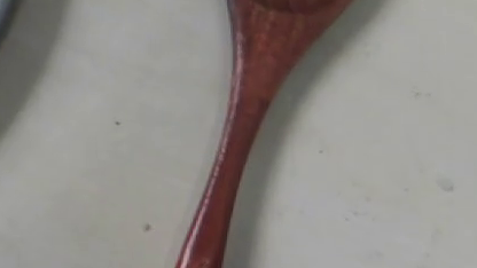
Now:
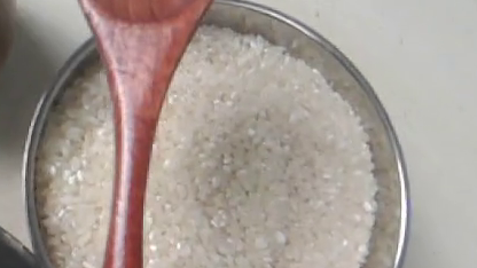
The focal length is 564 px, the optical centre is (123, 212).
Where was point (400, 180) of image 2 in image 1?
out of view
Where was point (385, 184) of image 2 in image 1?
out of view
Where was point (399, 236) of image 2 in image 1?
out of view
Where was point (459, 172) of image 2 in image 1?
out of view
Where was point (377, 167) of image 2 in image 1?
out of view
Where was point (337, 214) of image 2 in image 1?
out of view
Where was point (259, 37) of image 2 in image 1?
out of view
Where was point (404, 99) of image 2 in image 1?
out of view
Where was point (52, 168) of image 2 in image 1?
out of view
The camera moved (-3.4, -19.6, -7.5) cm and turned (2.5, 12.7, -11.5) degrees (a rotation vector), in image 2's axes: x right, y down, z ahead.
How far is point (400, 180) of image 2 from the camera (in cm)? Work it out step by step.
Same point in image 1: out of view, so can't triangulate
Estimated depth ~ 20.7 cm
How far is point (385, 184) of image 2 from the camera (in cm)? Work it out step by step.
Same point in image 1: out of view, so can't triangulate
Estimated depth ~ 21.0 cm
